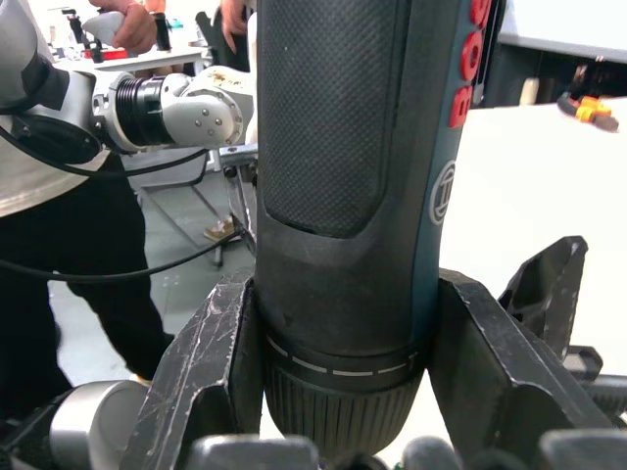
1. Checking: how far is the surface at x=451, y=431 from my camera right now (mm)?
75 mm.
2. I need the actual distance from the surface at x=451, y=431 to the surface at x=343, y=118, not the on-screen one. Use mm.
63 mm.
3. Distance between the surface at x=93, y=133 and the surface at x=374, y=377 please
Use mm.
310 mm.
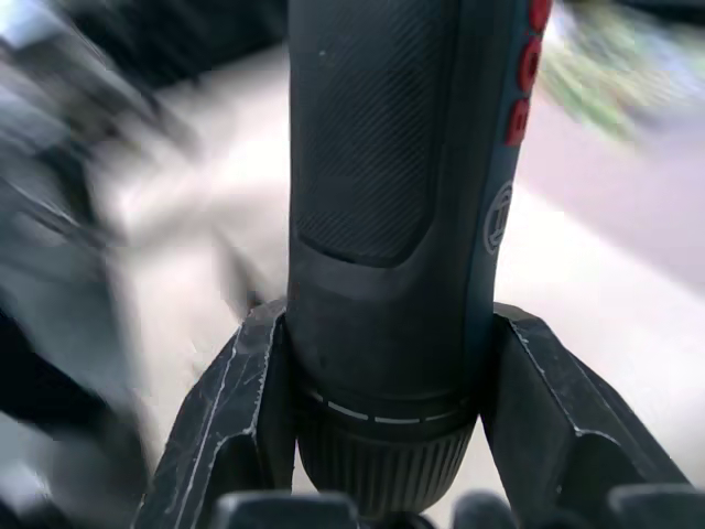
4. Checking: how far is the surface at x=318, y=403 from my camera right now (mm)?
75 mm.
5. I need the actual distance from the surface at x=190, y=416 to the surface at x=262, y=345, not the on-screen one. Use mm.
15 mm.
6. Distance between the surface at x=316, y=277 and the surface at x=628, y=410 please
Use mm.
49 mm.
